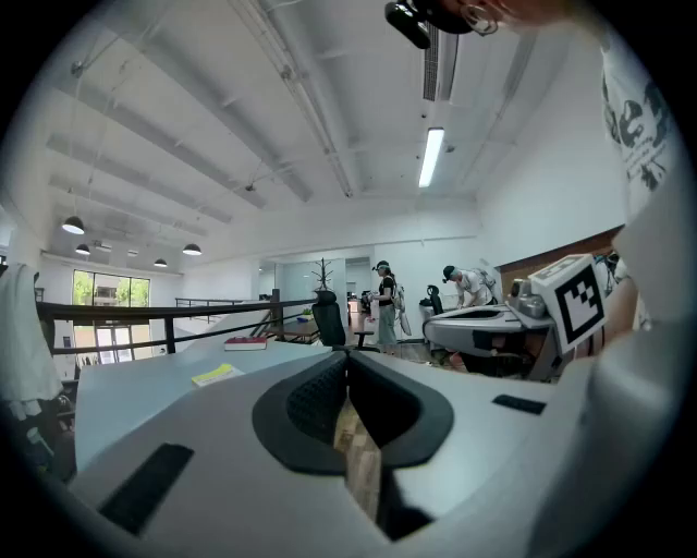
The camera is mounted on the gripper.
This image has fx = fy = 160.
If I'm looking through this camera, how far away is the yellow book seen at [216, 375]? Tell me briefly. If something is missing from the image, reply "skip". Depth: 0.52 m.
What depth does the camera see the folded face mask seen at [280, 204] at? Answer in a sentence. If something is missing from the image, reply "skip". skip
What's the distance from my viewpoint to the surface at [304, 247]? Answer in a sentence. The surface at [304, 247] sits about 4.02 m away.
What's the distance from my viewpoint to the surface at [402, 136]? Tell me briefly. Somewhere near 2.17 m.
